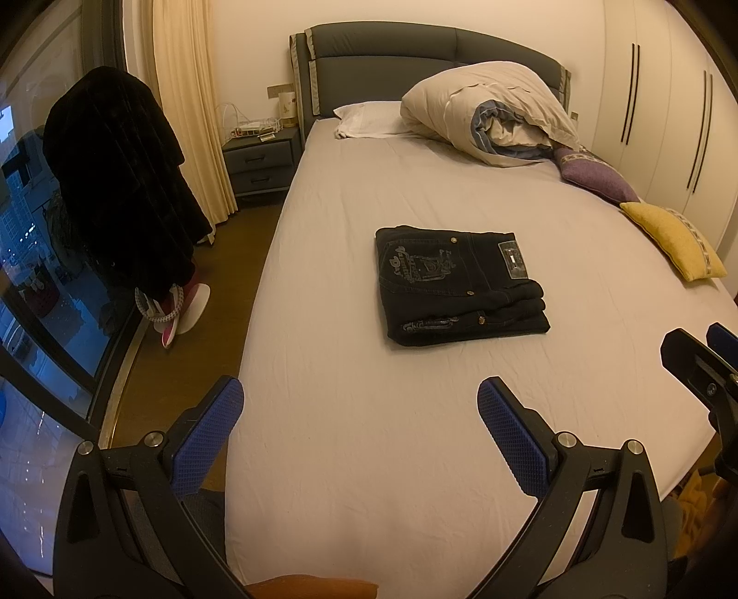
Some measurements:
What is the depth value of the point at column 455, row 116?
88.1 centimetres
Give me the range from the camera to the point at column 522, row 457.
7.1 centimetres
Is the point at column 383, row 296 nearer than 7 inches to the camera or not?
Nope
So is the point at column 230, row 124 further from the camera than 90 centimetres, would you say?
Yep
